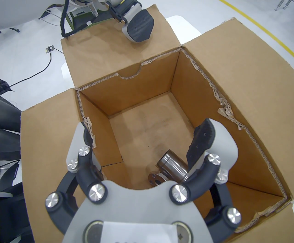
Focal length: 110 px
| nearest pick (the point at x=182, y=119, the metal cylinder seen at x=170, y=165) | the metal cylinder seen at x=170, y=165 |
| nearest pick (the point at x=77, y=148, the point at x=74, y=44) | the point at x=77, y=148 |
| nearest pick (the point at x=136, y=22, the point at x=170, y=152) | the point at x=136, y=22 |
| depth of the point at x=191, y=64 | 8.1 inches |
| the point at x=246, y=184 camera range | 7.5 inches |
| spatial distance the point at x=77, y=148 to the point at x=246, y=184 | 11.5 inches |
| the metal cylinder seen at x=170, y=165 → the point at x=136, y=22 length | 11.4 inches |
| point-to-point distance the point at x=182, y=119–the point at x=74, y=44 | 12.5 inches |
